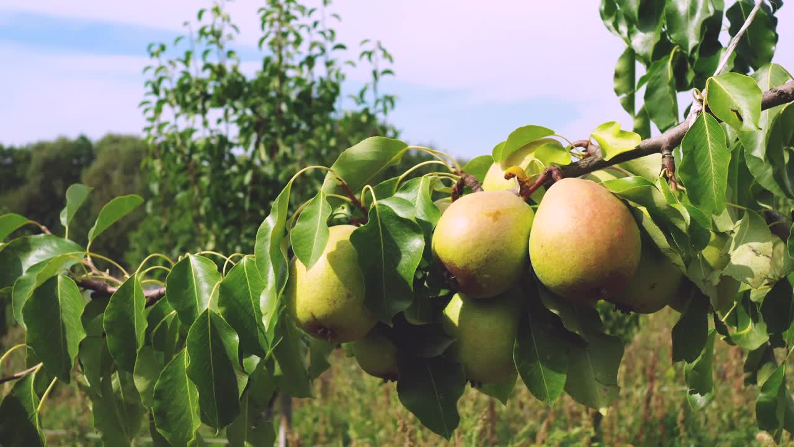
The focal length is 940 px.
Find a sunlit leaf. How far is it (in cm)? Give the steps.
Pixel: (54, 325)
Endpoints: (53, 277), (59, 379)
Size in pixels = sqrt((59 - 53)^2 + (379 - 277)^2) = 102 px
Real size: about 7.3 cm
Depth = focal length * real size / size in pixels = 940 * 7.3 / 102 = 67.3 cm
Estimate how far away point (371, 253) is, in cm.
58.5
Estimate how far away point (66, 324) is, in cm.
67.2
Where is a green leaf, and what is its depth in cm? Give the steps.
Pixel: (273, 254)
Endpoints: (268, 331), (288, 183)
Size in pixels = sqrt((288 - 268)^2 + (331 - 183)^2) = 149 px
Real size: about 9.4 cm
Depth = focal length * real size / size in pixels = 940 * 9.4 / 149 = 59.3 cm
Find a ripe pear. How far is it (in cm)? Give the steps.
Pixel: (584, 242)
Endpoints: (566, 178), (600, 297)
Size in pixels = sqrt((600 - 566)^2 + (297 - 178)^2) = 124 px
Real size: about 7.3 cm
Depth = focal length * real size / size in pixels = 940 * 7.3 / 124 = 55.3 cm
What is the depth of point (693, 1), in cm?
88.9
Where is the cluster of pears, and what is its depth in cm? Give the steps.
Pixel: (495, 272)
Endpoints: (291, 313), (650, 243)
Size in pixels = sqrt((650 - 291)^2 + (313 - 243)^2) = 366 px
Real size: about 22.5 cm
Depth = focal length * real size / size in pixels = 940 * 22.5 / 366 = 57.8 cm
